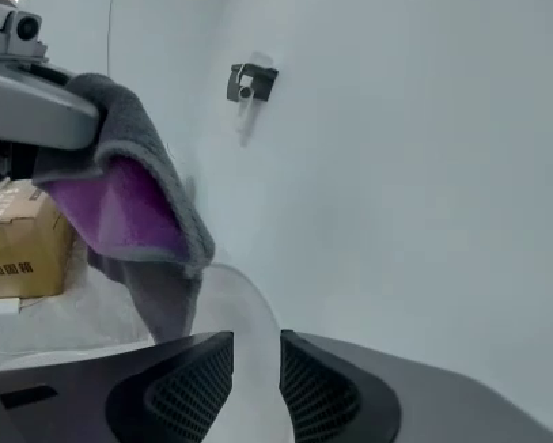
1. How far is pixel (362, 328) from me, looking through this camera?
The camera is 35.5 centimetres from pixel (362, 328).
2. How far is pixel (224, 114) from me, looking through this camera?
The camera is 93.2 centimetres from pixel (224, 114).
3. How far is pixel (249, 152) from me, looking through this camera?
The camera is 72.7 centimetres from pixel (249, 152).
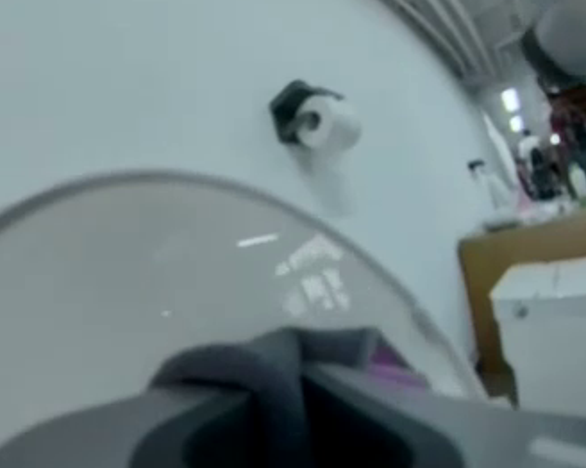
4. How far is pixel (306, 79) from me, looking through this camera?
The camera is 66.9 centimetres from pixel (306, 79).
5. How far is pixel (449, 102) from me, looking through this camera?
The camera is 195.3 centimetres from pixel (449, 102).
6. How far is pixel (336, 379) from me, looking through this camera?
The camera is 9.5 centimetres from pixel (336, 379).
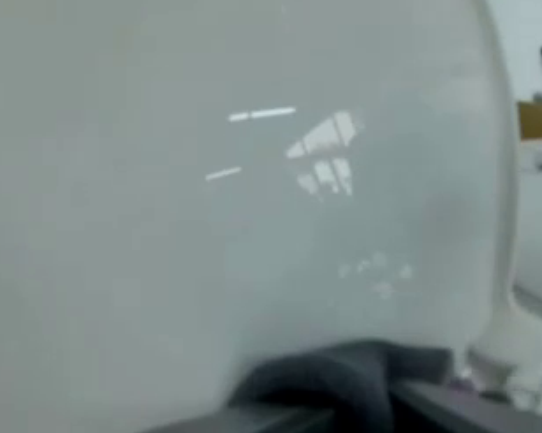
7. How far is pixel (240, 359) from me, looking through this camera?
The camera is 9.2 centimetres from pixel (240, 359).
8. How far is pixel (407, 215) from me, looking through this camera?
The camera is 12.5 centimetres from pixel (407, 215).
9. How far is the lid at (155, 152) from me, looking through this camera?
The camera is 7.9 centimetres from the lid at (155, 152).
